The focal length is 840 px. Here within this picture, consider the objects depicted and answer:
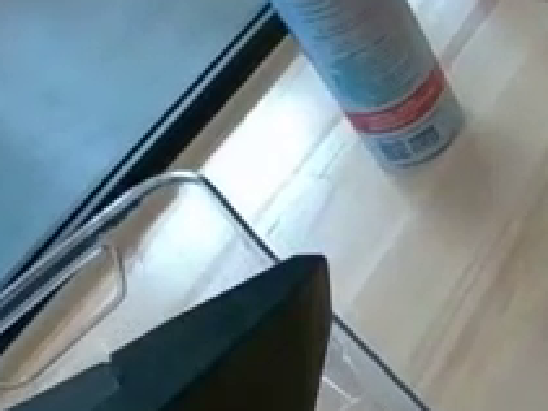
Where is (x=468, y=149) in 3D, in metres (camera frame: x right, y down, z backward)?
(0.104, -0.030, -0.444)

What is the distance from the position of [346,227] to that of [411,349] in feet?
0.295

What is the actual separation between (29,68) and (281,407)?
9.587ft

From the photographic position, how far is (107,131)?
244.3 cm

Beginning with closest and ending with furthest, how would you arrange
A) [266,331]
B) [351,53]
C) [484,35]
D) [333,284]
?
[266,331] < [351,53] < [333,284] < [484,35]

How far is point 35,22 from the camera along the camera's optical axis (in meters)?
3.068

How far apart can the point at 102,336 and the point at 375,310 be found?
0.164 meters

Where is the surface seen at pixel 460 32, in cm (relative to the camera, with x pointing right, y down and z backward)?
(11.4, -10.6, -50.6)

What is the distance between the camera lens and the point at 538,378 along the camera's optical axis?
34.5cm

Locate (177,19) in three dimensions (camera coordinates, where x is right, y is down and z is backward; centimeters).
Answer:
(-27.2, -55.8, -265.0)

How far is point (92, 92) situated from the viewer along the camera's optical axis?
2.616 m

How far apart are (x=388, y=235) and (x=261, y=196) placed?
9.6 cm

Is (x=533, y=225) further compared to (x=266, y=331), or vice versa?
(x=533, y=225)

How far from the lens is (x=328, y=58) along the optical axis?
0.387 meters

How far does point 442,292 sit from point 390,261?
0.122ft

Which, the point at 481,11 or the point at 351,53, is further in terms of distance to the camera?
the point at 481,11

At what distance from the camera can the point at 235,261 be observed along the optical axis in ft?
1.586

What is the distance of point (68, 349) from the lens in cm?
50.6

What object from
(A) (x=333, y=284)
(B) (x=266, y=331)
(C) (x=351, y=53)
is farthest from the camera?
(A) (x=333, y=284)

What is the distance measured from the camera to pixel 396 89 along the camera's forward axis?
40.1 centimetres

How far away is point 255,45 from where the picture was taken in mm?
587

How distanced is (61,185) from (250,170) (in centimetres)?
192.6
